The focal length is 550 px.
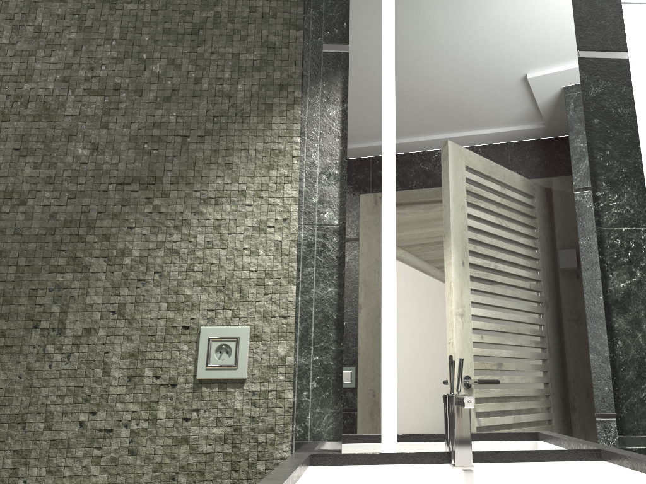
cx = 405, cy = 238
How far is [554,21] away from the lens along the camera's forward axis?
1.67 m

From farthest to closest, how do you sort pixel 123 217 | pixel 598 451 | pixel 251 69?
1. pixel 251 69
2. pixel 123 217
3. pixel 598 451

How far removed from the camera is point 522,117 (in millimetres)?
1575

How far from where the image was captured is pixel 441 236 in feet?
4.82

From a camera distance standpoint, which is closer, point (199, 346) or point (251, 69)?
point (199, 346)

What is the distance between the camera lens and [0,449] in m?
1.31

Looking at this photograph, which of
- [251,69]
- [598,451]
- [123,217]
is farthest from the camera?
[251,69]

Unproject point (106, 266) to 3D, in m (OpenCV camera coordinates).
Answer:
(-0.78, 0.08, 1.44)

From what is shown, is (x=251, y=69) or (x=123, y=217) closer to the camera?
(x=123, y=217)

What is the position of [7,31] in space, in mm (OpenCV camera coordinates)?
(-1155, -600, 1598)

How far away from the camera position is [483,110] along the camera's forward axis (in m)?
1.57

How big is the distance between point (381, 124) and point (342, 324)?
0.56 meters

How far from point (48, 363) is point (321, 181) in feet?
2.69

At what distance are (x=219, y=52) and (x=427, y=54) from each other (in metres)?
0.61

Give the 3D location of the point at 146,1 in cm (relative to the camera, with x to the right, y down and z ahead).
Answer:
(-78, -71, 165)

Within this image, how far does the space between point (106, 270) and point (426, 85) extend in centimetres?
100

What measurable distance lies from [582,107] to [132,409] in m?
1.45

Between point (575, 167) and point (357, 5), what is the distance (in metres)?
0.80

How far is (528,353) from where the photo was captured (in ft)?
4.59

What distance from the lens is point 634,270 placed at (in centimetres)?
152

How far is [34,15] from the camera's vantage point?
1.62 m

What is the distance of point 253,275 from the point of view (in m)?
1.46
